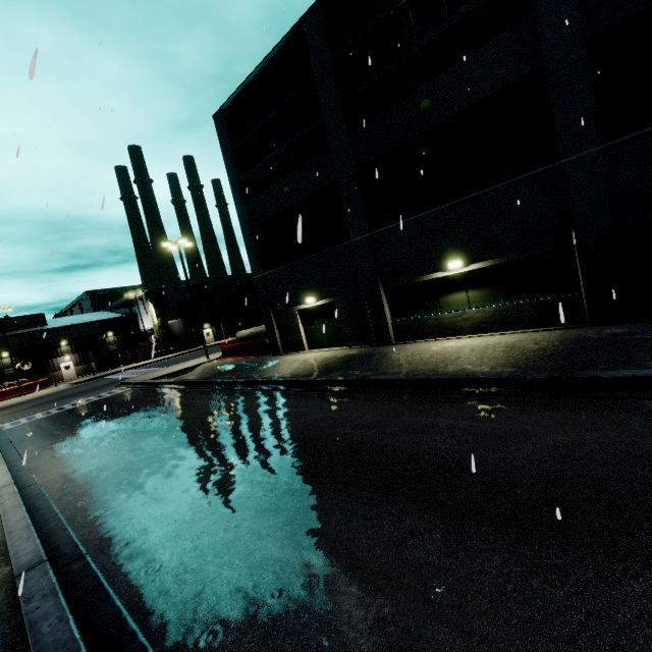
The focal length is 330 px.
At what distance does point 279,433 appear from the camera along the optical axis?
25.2 ft

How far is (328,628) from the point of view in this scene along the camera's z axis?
9.37 ft

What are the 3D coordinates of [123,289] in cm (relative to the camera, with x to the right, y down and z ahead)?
(-4427, -792, 7138)

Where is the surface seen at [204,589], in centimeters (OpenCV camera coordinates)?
(-134, 291, 360)

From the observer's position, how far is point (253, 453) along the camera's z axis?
22.6 feet

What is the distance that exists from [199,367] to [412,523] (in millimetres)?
24180

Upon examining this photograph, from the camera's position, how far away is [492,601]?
276 cm

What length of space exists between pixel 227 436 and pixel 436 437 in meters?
5.20

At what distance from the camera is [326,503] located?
15.1ft

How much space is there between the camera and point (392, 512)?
411 centimetres

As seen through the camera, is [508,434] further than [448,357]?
No

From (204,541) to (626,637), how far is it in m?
4.38

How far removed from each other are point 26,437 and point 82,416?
2240 mm

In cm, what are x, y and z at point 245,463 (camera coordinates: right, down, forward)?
(-162, 275, 654)

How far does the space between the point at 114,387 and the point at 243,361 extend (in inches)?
453

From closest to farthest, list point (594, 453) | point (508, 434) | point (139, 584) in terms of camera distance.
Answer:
point (139, 584) → point (594, 453) → point (508, 434)

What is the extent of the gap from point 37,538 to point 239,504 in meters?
3.07

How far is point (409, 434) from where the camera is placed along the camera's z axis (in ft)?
20.1

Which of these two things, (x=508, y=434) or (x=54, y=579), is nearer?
(x=54, y=579)

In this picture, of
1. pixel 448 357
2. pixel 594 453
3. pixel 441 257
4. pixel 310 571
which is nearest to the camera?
pixel 310 571

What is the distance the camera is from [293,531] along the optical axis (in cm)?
420

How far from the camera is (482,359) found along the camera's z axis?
403 inches
